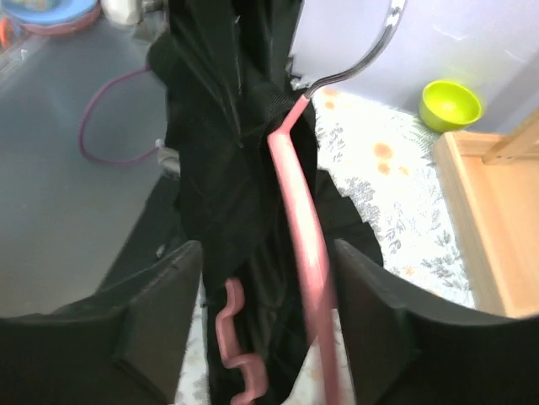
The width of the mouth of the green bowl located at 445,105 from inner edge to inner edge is 10 centimetres.
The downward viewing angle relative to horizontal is 60 deg.
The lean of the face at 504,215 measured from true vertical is 89 deg.
